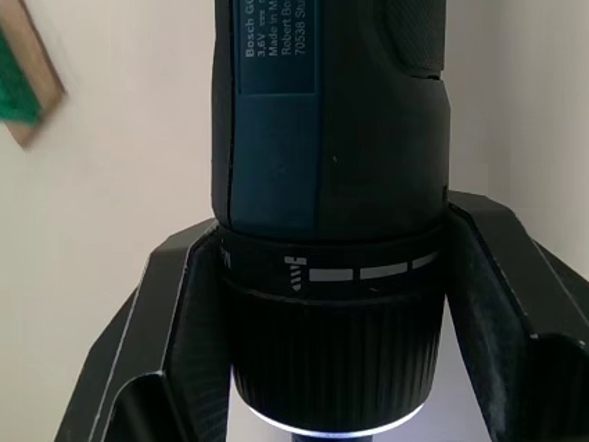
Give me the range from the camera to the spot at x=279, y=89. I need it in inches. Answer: 2.9
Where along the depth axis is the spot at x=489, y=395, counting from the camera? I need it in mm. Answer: 74
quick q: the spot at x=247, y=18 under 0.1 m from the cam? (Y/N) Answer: Y.
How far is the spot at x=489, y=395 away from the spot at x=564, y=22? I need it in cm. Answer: 9.4
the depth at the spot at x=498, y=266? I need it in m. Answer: 0.070
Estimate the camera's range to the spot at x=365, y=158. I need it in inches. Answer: 2.9
